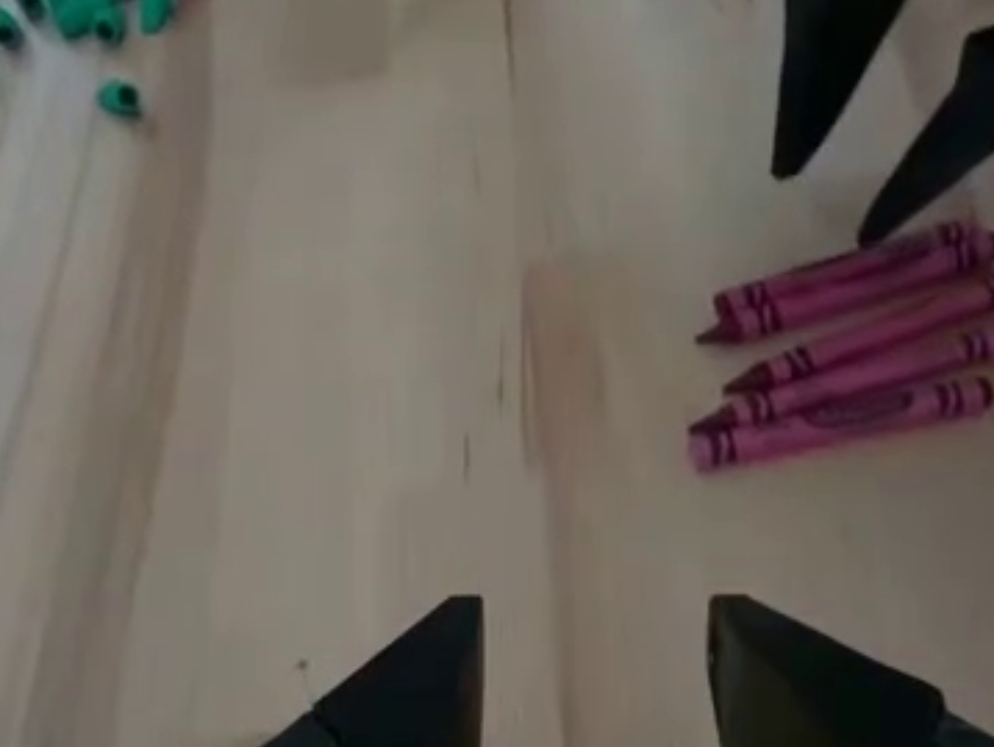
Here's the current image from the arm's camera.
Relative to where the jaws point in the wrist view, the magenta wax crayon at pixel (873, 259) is 1.1 inches up.
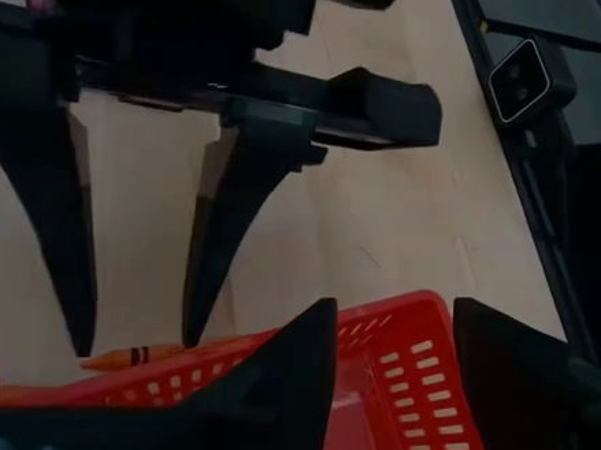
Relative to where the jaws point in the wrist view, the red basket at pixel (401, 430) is 3.9 inches down.
